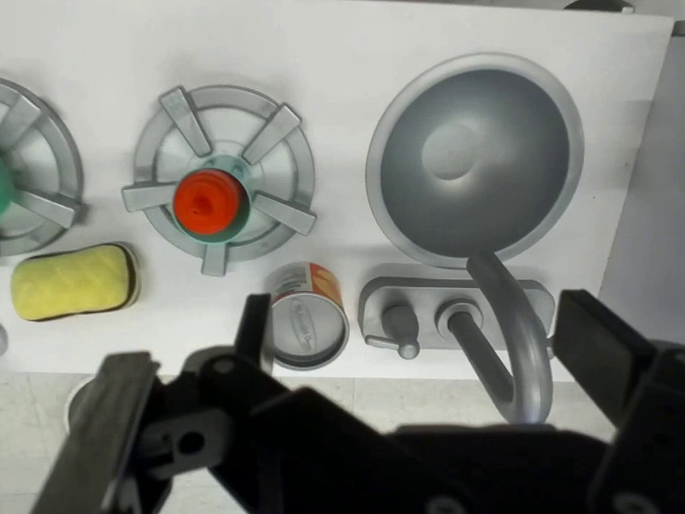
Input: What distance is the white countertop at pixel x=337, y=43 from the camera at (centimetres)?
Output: 38.5 centimeters.
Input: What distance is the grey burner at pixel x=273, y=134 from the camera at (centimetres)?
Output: 39.6 centimeters.
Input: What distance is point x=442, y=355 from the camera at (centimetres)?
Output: 48.0 centimeters.
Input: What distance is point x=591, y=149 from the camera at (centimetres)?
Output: 42.6 centimeters.
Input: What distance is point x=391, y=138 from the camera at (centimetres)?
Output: 41.2 centimeters.
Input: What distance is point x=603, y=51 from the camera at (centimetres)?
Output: 40.0 centimeters.
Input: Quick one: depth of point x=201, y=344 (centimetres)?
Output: 46.5 centimeters.
